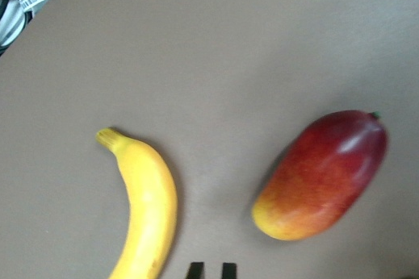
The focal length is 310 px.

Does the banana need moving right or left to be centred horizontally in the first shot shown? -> right
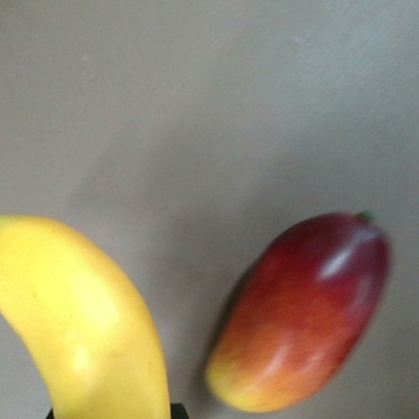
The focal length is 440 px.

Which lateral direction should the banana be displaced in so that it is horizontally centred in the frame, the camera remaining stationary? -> right
